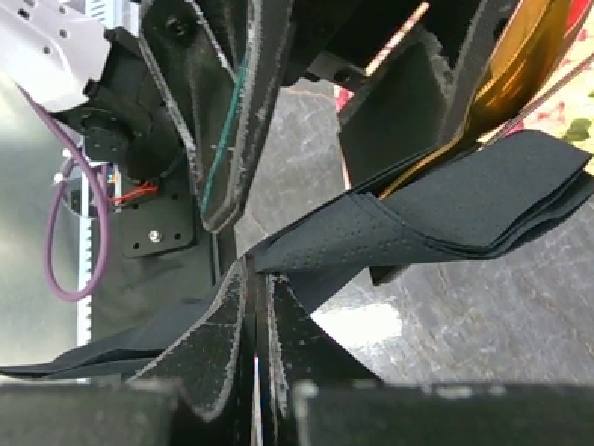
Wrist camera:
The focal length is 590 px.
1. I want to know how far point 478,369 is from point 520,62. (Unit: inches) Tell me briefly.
The distance from point 478,369 to point 520,62 is 13.6in.
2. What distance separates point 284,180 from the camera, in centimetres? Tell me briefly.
Point 284,180 lies at roughly 52.5cm from the camera.
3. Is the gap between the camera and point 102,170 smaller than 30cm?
nope
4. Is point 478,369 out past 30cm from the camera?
yep
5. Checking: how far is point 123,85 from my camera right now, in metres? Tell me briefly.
The estimated depth of point 123,85 from the camera is 0.433m.
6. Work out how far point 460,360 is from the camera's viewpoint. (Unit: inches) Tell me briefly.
Measured from the camera, point 460,360 is 17.2in away.
